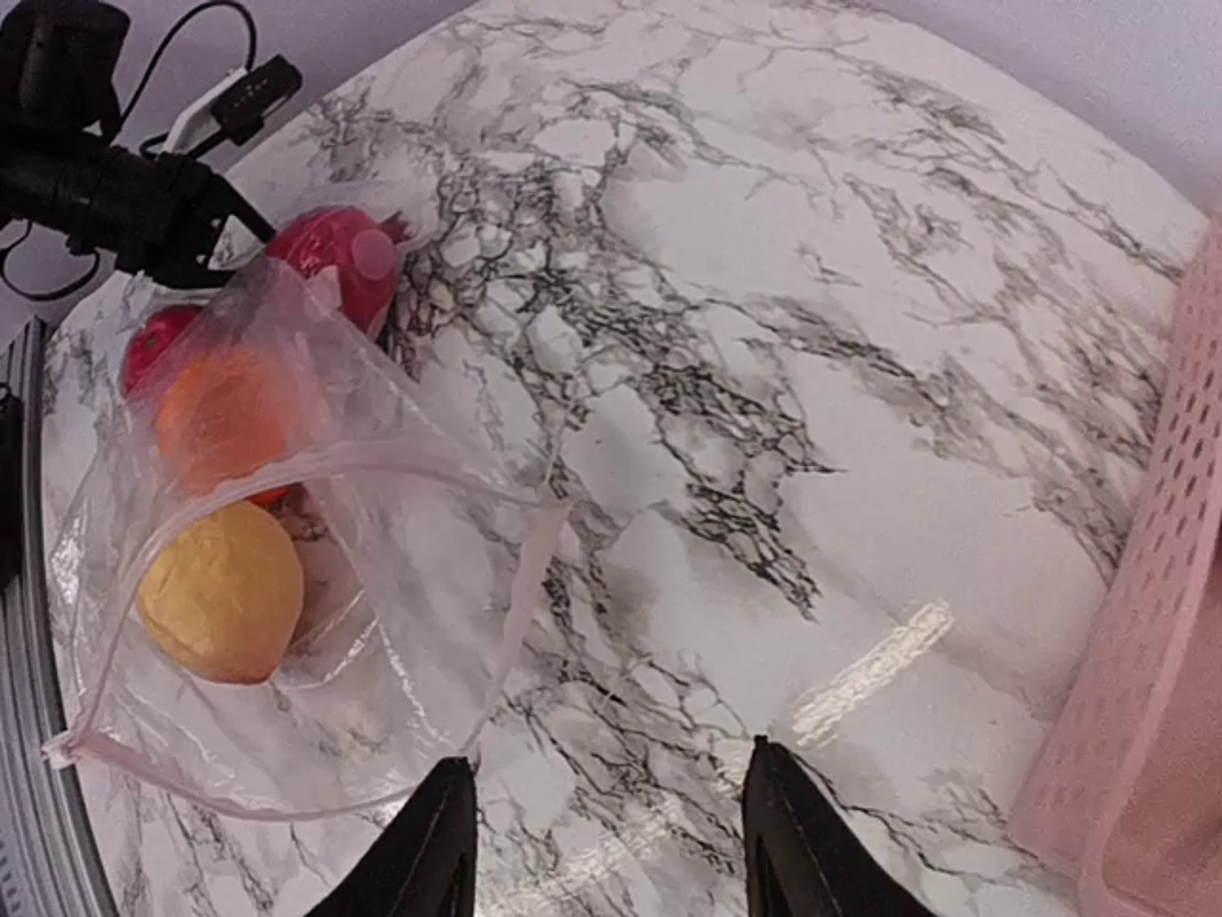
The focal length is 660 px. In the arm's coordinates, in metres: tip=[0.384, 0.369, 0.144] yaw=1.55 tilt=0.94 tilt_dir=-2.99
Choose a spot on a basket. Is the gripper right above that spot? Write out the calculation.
Basket: pixel (1146, 642)
Going straight down, the gripper lands at: (690, 771)
Gap right in the image ≈ 0.141 m
Gap up in the image ≈ 0.015 m
Image right, in the arm's axes = (cos(yaw), sin(yaw)) = (cos(1.55), sin(1.55)) = (0.021, 1.000)
Image up, in the arm's axes = (-sin(yaw), cos(yaw)) = (-1.000, 0.021)
Move = gap right · image right + gap up · image up = 0.141 · (0.021, 1.000) + 0.015 · (-1.000, 0.021) = (-0.012, 0.141) m
Goal = tip + move = (0.384, 0.369) + (-0.012, 0.141) = (0.372, 0.510) m
Length of the move = √((-0.012)² + 0.141²) = 0.142 m
Lined up (within 0.02 m)? 0.142 ≥ 0.02, so no
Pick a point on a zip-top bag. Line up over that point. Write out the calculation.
Zip-top bag: pixel (394, 642)
Going straight down, the gripper lands at: (690, 771)
Gap right in the image ≈ -0.119 m
Gap up in the image ≈ 0.052 m
Image right, in the arm's axes = (cos(yaw), sin(yaw)) = (cos(1.55), sin(1.55)) = (0.021, 1.000)
Image up, in the arm's axes = (-sin(yaw), cos(yaw)) = (-1.000, 0.021)
Move = gap right · image right + gap up · image up = -0.119 · (0.021, 1.000) + 0.052 · (-1.000, 0.021) = (-0.054, -0.118) m
Goal = tip + move = (0.384, 0.369) + (-0.054, -0.118) = (0.330, 0.251) m
Length of the move = √((-0.054)² + (-0.118)²) = 0.130 m
Lined up to begin with (within 0.02 m)? 0.130 ≥ 0.02, so no
